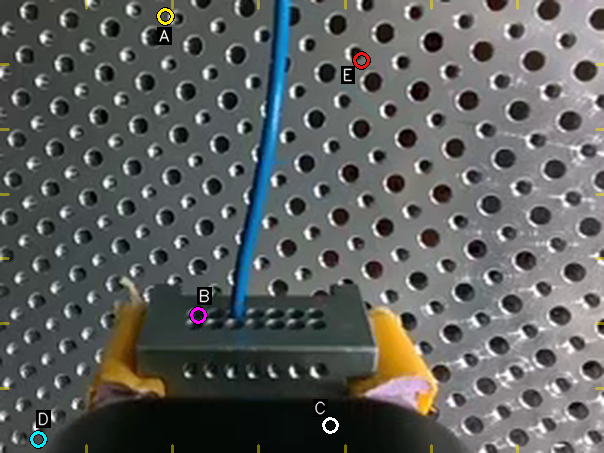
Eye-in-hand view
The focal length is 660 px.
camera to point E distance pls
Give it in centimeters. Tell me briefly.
Its depth is about 28.4 centimetres.

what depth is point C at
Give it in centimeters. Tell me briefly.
Somewhere near 8.0 centimetres.

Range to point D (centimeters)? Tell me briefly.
The depth is 34.8 centimetres.

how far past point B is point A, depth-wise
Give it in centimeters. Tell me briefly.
About 17.0 centimetres further away.

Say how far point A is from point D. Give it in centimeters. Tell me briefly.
My estimate is 23.1 centimetres.

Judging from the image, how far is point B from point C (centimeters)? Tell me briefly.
They're about 4.8 centimetres apart.

